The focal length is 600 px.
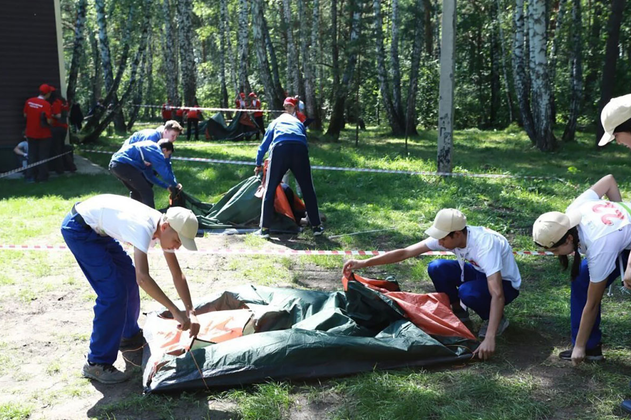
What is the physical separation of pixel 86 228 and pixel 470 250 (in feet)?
8.28

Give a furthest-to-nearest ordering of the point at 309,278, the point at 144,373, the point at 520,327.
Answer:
the point at 309,278, the point at 520,327, the point at 144,373

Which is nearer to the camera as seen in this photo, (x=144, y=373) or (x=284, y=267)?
(x=144, y=373)

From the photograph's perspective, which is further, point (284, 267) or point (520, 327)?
point (284, 267)

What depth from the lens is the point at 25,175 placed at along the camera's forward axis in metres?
11.7

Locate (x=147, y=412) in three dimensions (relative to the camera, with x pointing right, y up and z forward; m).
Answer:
(-0.96, -1.16, 3.42)

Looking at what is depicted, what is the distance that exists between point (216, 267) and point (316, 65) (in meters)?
23.6

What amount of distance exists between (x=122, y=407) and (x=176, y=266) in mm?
869

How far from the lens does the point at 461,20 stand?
24754 mm

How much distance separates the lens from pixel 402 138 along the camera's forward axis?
1769 cm

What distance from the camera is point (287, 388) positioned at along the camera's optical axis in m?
3.56

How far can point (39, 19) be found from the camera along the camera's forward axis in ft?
40.5

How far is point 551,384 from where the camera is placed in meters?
3.61

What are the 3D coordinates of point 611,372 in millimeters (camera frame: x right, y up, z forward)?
(1840, -1011, 3717)

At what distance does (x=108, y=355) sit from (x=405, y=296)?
206 centimetres

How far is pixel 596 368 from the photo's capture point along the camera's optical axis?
3766 millimetres

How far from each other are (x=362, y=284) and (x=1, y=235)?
17.5ft

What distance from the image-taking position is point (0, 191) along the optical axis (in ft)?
34.7

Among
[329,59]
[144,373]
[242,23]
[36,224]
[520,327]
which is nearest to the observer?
[144,373]

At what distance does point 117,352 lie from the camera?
3.98m

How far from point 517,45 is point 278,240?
10906 millimetres

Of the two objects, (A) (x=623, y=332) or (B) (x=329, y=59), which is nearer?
(A) (x=623, y=332)

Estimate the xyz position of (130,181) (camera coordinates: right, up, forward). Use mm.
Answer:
(-2223, 344, 7197)
